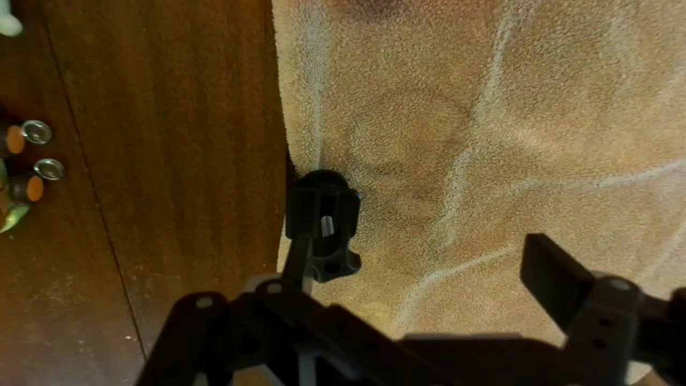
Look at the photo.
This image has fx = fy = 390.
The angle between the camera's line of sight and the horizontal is 54°.
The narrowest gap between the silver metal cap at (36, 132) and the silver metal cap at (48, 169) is 1.4 cm.
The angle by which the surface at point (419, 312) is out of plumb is 89°.
